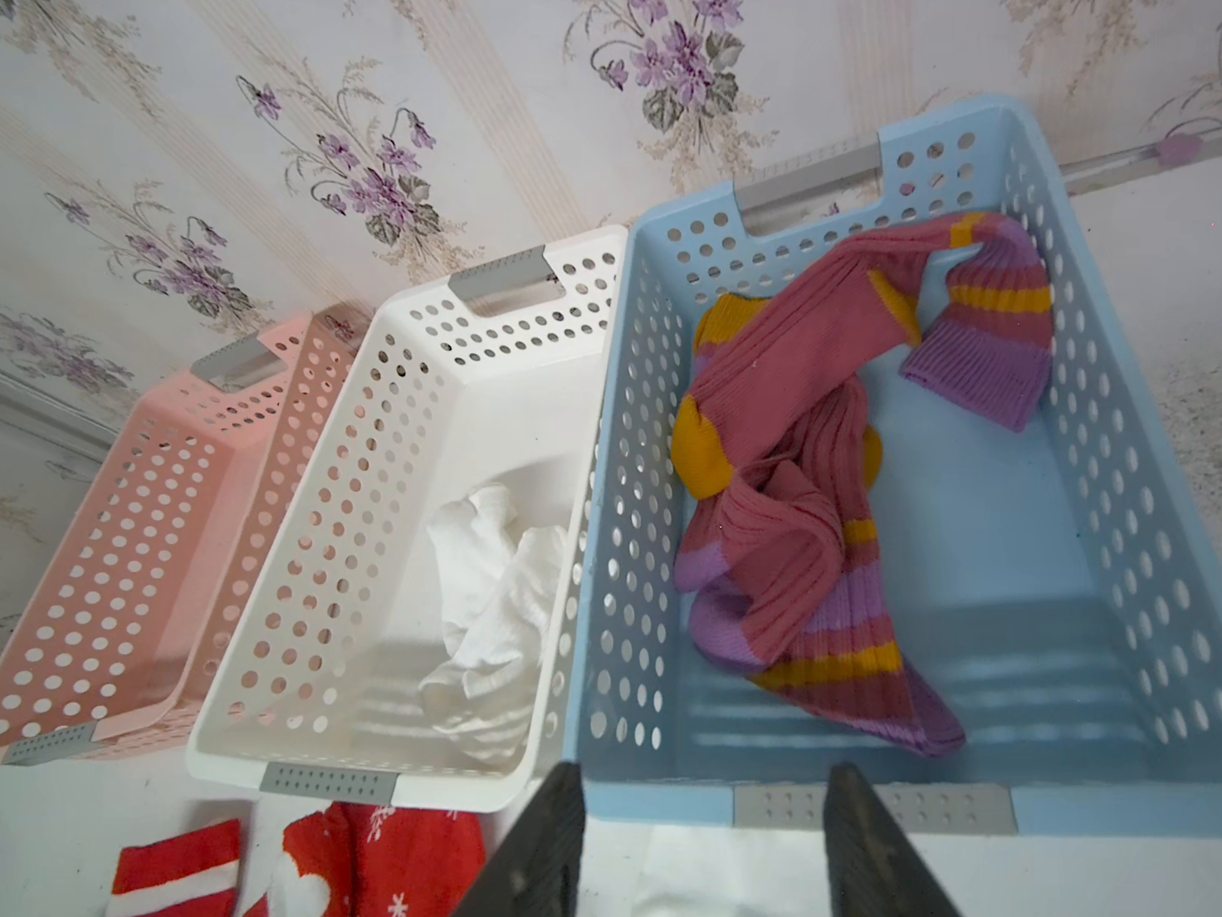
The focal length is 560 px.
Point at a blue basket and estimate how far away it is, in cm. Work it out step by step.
Location: (1067, 619)
Endpoints: (932, 830), (940, 111)
Size in pixels = √((940 − 932)² + (830 − 111)²) = 719 px
True size ≈ 29.9 cm
Depth = focal length × true size ÷ size in pixels = 560 × 29.9 ÷ 719 = 23.3 cm
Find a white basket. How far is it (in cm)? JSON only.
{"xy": [469, 401], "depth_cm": 45.5}
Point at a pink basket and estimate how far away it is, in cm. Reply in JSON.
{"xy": [104, 671], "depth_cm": 42.5}
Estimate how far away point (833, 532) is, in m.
0.23
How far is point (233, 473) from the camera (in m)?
0.54
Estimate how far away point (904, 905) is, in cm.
6.5
